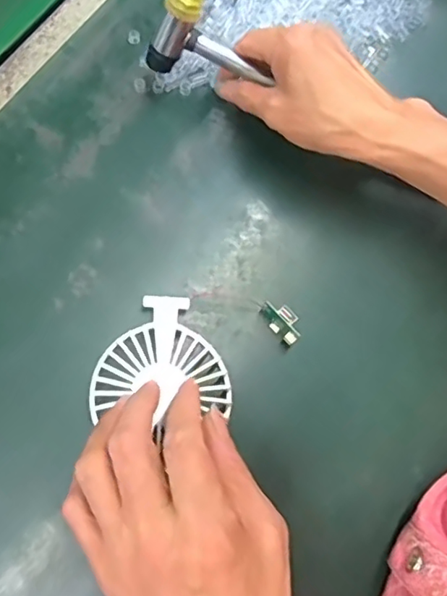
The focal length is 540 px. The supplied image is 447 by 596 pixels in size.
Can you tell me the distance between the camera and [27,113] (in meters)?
0.38

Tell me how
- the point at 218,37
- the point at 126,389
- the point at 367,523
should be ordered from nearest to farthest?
the point at 126,389 → the point at 367,523 → the point at 218,37

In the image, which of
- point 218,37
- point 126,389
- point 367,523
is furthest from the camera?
point 218,37

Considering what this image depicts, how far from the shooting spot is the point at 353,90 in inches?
12.89

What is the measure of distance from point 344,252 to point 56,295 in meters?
0.20

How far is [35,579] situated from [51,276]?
0.18 metres

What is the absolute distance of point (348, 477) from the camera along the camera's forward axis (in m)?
0.37

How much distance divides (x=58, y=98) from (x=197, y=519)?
0.30 metres

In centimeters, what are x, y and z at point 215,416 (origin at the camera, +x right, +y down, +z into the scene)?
(-0.5, 6.2, 29.7)

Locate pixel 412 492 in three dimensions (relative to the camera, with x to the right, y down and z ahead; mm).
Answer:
(116, 119, 368)

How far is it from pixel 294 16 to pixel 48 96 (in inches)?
7.98

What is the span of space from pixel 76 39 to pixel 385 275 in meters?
0.29

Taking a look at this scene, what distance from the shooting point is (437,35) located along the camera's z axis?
1.436ft

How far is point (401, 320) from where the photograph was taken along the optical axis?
15.10 inches

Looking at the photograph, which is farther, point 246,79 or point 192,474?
point 246,79

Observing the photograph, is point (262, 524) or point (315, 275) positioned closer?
point (262, 524)

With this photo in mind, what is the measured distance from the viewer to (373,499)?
365 millimetres

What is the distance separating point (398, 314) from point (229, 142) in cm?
16.9

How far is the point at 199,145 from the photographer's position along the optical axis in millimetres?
392

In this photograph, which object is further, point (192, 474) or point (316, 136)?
point (316, 136)

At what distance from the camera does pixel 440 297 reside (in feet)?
1.28

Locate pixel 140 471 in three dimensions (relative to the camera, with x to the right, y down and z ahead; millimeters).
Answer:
(-39, 80, 259)

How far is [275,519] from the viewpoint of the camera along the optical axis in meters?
0.28
